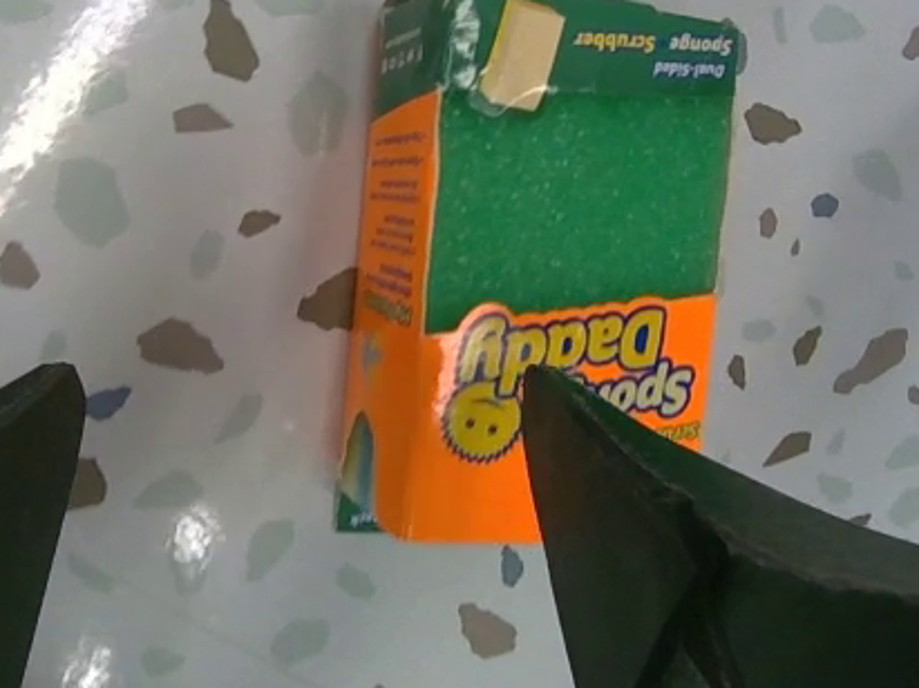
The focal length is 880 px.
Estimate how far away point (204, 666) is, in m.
0.216
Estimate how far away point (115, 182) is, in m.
0.203
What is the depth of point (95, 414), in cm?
20.5
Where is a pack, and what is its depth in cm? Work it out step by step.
Location: (557, 275)
Endpoints: (359, 251), (715, 284)
Size in the image = √((715 - 359)² + (284 - 251)²) = 358 px
Physical size ≈ 8.1 cm
Depth = focal length · physical size / size in the image = 880 · 8.1 / 358 = 19.9 cm
